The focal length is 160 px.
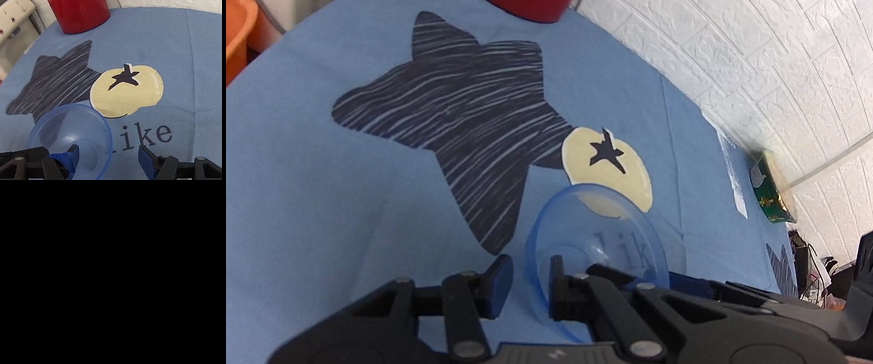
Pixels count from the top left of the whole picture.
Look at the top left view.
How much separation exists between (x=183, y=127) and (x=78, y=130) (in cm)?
12.3

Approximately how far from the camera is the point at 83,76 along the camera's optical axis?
0.279 meters

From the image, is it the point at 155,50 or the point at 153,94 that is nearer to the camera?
the point at 153,94

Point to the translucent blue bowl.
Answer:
(69,145)

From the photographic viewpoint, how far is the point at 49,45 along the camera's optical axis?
395 mm

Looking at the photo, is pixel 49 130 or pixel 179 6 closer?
pixel 49 130

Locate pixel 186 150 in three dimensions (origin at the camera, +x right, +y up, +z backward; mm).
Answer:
(86, -66, -162)

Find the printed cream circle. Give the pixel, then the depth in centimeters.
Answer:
[128, 93], 23.3 centimeters

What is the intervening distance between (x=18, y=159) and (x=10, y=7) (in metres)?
0.509

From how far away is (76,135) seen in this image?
0.170 metres

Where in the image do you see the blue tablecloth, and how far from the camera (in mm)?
(209,71), 223 mm

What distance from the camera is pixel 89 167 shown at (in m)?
0.172

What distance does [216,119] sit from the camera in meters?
0.174

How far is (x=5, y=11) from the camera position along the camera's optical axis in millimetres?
377

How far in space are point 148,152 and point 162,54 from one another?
0.670 feet

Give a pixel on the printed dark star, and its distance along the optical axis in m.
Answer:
(58,80), 0.291 m

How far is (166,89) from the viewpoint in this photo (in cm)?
22.1

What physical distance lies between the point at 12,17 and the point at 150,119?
485 mm

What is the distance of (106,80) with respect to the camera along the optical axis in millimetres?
259

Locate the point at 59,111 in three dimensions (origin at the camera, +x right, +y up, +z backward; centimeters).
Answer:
(-5.3, -2.2, -16.2)

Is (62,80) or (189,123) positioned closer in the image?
(189,123)
